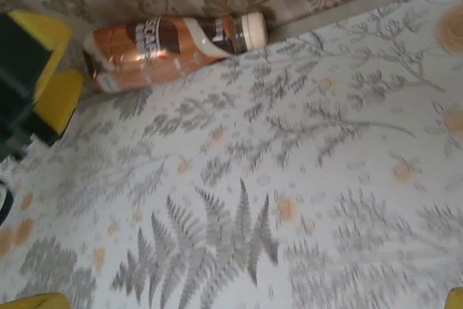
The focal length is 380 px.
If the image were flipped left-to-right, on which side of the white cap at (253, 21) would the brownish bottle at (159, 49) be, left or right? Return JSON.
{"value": "right"}
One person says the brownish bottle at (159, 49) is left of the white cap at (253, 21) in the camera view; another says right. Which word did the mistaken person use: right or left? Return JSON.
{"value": "right"}
